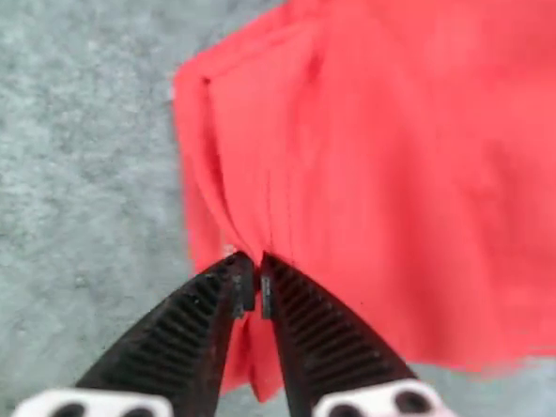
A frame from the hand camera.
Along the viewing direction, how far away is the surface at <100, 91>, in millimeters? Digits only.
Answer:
117
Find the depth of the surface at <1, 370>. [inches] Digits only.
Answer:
6.0
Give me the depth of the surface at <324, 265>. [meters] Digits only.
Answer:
0.142
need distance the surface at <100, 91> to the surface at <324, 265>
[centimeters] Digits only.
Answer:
8.5
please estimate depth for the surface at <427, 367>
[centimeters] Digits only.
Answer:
17.5
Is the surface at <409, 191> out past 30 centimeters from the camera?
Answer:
no
